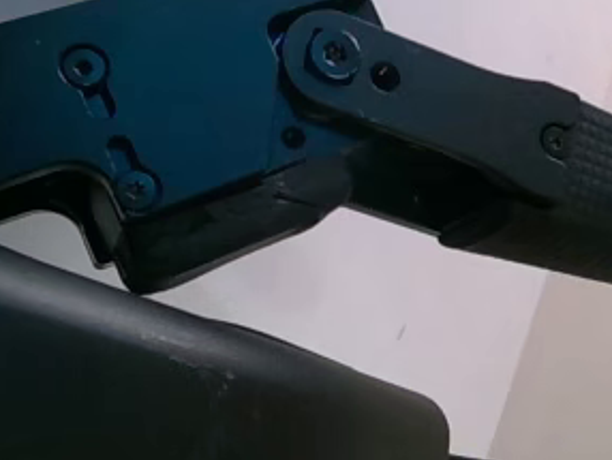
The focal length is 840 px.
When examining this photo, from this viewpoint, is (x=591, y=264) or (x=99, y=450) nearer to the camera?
(x=99, y=450)

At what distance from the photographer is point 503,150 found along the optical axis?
8.6 centimetres

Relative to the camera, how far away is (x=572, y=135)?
8.9cm

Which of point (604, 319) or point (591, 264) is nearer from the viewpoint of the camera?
point (591, 264)

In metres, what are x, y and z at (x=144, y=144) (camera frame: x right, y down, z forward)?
(-0.015, -0.008, 0.079)

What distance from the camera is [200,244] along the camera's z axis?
0.08 meters

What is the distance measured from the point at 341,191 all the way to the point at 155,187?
1.9 centimetres

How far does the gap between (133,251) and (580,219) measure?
0.05m

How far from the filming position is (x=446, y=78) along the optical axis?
3.39 inches

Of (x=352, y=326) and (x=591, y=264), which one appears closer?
(x=591, y=264)

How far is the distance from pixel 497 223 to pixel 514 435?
483 mm

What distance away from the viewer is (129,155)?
8.0 centimetres

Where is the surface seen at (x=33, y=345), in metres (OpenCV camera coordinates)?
(-0.020, 0.008, 0.064)

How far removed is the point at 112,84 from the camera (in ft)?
0.26

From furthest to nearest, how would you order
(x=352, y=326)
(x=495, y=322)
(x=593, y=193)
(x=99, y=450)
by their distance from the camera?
(x=495, y=322) → (x=352, y=326) → (x=593, y=193) → (x=99, y=450)

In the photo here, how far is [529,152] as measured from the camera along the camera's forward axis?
87mm

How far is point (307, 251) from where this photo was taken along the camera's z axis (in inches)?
12.99

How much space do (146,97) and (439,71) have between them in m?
0.03

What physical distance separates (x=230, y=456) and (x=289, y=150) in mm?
29

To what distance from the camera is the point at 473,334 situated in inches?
19.16

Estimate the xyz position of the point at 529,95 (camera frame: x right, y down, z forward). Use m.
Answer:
(0.024, -0.015, 0.088)

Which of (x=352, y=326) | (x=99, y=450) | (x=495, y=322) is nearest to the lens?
(x=99, y=450)

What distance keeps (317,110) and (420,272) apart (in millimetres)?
338
